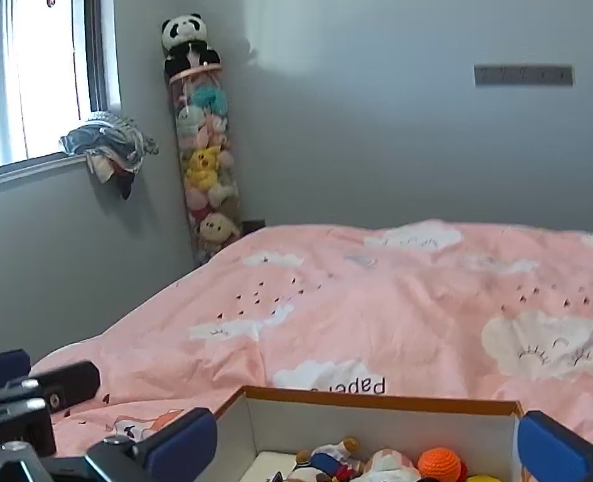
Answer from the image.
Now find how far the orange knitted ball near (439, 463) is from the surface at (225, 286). 0.759 metres
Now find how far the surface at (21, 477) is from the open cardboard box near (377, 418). 0.428 metres
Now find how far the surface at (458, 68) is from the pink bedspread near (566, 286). 1.540 metres
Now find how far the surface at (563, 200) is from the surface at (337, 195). 1.082 metres
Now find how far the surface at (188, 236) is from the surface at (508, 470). 2.202 metres
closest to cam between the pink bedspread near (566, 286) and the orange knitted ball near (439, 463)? the orange knitted ball
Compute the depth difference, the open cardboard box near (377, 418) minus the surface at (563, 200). -1.408 metres
